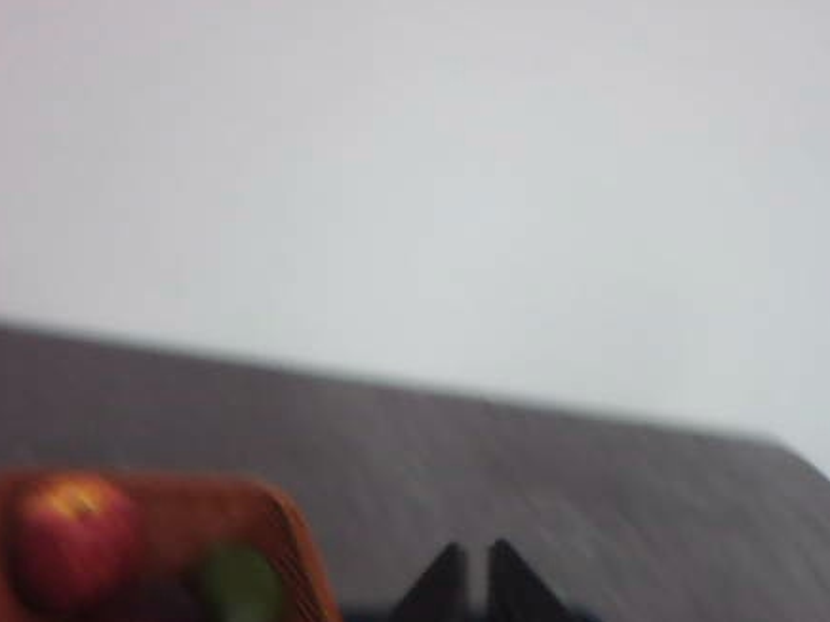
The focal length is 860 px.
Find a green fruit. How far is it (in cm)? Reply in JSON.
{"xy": [238, 586], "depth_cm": 50.2}
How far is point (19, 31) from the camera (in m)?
0.645
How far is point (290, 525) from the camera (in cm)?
57.1
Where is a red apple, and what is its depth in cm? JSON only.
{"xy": [77, 541], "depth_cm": 47.0}
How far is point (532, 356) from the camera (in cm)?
103.8
